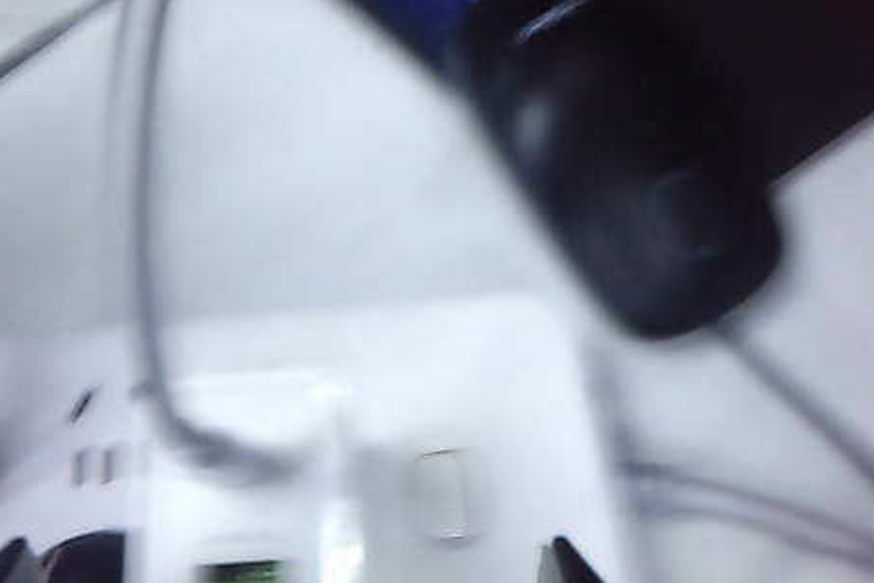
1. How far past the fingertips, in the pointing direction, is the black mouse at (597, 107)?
5.6 inches
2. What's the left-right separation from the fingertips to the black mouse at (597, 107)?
2.5 inches right
